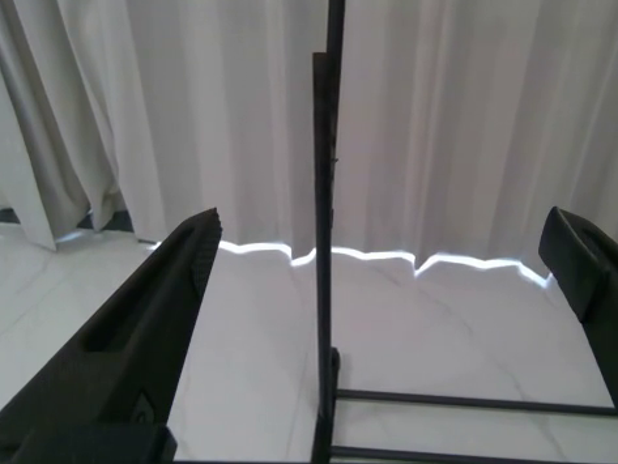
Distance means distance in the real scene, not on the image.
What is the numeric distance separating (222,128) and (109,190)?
528mm

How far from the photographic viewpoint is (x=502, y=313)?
3.946 feet

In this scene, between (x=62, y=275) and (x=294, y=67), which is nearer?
(x=294, y=67)

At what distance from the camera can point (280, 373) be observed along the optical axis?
1037 mm

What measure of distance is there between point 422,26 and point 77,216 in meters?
1.31

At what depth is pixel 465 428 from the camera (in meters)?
0.88

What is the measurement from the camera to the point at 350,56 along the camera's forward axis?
45.35 inches

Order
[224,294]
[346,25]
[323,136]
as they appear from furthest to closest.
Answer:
[224,294] → [346,25] → [323,136]

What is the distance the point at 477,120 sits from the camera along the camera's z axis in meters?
1.19

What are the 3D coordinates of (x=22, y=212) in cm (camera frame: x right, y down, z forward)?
(-94.6, -6.6, 148.8)

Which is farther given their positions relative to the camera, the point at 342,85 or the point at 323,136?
the point at 342,85

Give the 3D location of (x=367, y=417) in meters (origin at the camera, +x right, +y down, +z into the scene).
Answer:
(0.131, 0.407, 0.915)

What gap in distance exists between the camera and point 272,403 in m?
0.96

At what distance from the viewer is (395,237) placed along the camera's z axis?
1427mm

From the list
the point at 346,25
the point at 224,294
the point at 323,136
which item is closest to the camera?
the point at 323,136

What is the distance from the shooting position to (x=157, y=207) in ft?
4.82

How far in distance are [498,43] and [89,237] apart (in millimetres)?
1481

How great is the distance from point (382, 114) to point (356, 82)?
0.382 ft

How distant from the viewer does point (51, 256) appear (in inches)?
58.70

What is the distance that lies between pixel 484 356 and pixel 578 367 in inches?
9.24

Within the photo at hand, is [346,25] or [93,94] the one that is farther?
[93,94]

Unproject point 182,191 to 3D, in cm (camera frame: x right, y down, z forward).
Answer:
(-41.7, -13.5, 145.5)

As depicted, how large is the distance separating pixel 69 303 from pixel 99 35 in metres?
0.76
